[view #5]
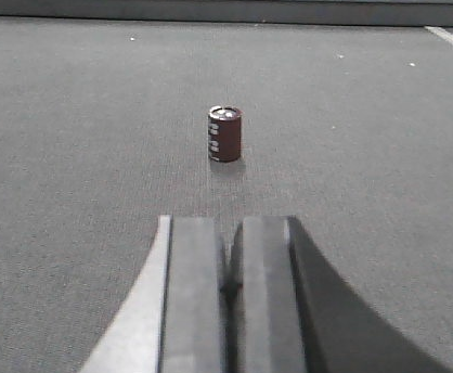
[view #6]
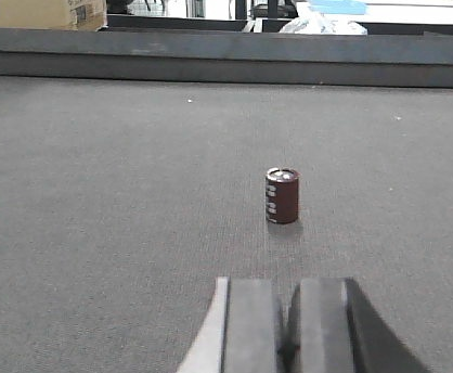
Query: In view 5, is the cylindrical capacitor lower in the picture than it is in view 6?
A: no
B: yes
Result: A
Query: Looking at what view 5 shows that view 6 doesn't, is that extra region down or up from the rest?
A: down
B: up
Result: A
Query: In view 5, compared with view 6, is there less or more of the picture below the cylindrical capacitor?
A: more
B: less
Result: A
